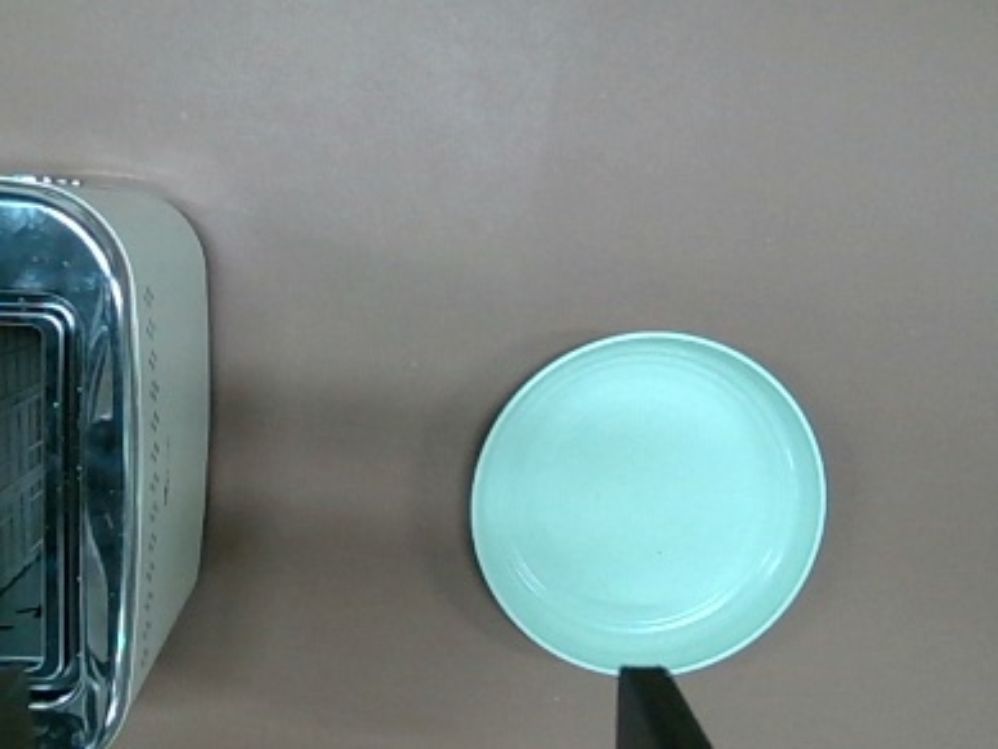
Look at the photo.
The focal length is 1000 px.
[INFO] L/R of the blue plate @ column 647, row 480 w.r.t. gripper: Right
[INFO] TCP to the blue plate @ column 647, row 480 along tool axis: 0.399 m
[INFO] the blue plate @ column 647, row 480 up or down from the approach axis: Down
